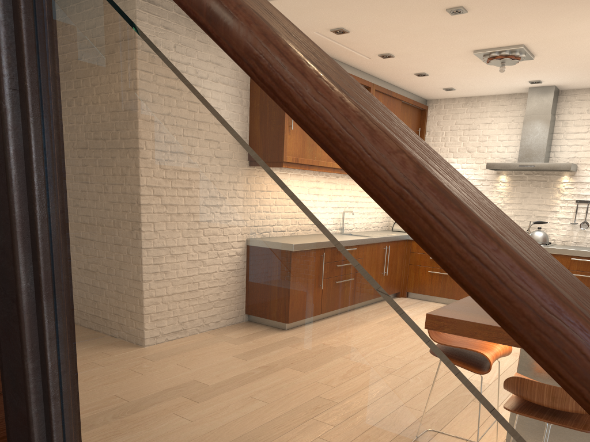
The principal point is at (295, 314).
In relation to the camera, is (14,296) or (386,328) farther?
(14,296)

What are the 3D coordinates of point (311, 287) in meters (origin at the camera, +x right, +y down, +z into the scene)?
(0.01, -0.02, 0.45)

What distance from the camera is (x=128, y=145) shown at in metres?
0.57

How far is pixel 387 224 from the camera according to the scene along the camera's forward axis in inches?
310

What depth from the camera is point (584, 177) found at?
20.5ft

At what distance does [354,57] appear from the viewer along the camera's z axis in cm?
523

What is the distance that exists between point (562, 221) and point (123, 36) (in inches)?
276

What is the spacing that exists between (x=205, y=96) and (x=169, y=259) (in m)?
4.48

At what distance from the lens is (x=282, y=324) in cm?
48

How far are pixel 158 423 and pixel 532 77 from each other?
6.50 metres

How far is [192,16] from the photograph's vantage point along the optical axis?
0.42 metres

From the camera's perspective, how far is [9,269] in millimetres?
720

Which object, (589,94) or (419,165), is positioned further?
(589,94)

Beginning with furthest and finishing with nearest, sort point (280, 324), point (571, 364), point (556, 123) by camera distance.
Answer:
1. point (556, 123)
2. point (280, 324)
3. point (571, 364)

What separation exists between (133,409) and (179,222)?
0.87 ft

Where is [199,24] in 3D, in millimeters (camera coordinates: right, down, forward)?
(-80, -243, 420)

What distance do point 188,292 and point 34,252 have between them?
12.0 inches

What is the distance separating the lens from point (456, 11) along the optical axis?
3786 mm

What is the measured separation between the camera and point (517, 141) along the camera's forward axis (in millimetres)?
6644

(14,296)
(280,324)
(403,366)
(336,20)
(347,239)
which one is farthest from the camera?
(347,239)

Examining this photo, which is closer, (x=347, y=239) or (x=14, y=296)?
(x=14, y=296)

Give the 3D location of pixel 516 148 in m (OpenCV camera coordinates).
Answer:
(2.94, -2.20, 6.66)

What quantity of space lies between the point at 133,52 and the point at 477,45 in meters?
5.00
